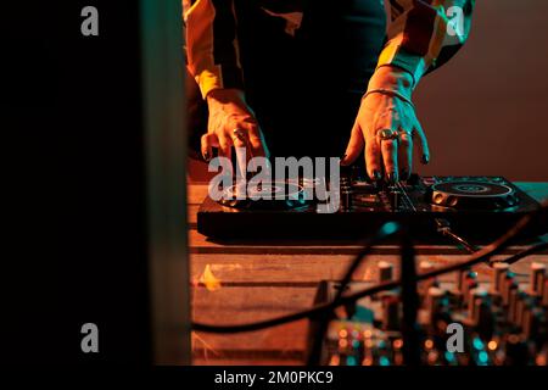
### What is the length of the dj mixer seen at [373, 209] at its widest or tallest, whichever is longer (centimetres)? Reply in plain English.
The actual length of the dj mixer seen at [373, 209] is close to 41.8 centimeters.

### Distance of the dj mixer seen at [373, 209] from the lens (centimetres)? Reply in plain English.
From where the picture was taken, the dj mixer seen at [373, 209] is about 115.4 centimeters away.

